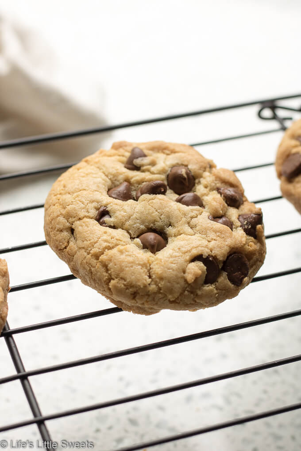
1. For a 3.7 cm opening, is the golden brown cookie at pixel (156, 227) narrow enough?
no
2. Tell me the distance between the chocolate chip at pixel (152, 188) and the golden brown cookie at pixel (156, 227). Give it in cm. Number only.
1.6
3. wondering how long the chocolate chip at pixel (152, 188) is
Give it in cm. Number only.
1.1
